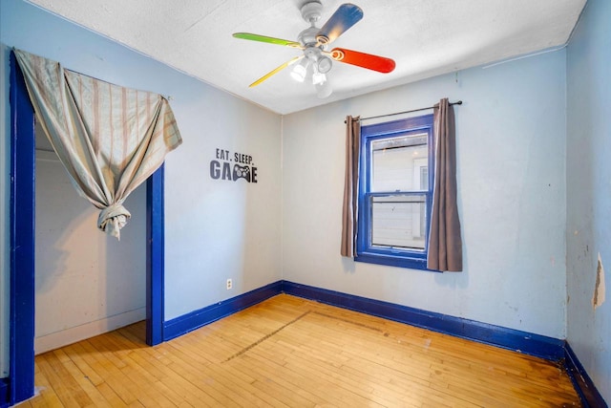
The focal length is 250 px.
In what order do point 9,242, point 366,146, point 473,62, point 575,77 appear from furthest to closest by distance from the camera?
point 366,146
point 473,62
point 575,77
point 9,242

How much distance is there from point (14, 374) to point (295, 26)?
10.3ft

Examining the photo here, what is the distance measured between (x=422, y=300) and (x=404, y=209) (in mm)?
1086

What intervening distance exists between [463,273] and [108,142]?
11.5ft

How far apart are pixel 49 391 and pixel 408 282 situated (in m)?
3.23

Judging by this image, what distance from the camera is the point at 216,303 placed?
9.81 feet

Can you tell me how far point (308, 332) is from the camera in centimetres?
272

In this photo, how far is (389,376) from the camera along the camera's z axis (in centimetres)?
201

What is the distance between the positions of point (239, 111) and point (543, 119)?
3194 millimetres

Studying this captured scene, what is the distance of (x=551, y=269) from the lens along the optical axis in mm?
2252

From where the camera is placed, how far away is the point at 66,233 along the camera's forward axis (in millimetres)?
2508

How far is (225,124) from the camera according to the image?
123 inches

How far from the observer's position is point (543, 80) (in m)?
2.29

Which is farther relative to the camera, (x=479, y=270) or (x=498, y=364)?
(x=479, y=270)

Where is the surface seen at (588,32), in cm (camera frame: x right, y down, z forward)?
(195, -118, 175)

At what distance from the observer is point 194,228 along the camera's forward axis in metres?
2.81

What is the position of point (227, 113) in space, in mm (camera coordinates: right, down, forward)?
(-963, -1123, 3154)

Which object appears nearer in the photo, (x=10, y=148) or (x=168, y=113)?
(x=10, y=148)

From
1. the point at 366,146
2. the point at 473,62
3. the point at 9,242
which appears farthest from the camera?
the point at 366,146

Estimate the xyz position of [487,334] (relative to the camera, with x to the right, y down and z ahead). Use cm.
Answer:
(178, 128, 249)

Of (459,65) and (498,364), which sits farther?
(459,65)

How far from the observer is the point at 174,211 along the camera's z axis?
2623mm

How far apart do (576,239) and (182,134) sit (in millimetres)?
3622
